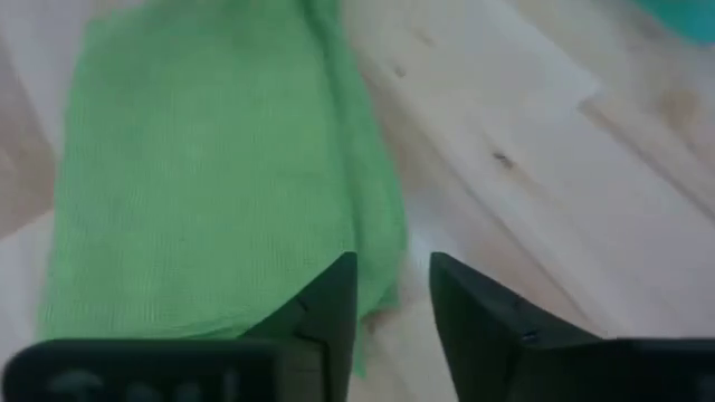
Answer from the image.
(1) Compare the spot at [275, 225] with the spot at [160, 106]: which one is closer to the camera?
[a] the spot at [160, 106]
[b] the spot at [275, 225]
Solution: b
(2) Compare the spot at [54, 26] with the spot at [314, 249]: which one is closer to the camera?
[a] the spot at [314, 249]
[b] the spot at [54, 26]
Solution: a
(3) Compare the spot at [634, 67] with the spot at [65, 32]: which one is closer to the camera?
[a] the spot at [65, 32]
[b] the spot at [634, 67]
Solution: b
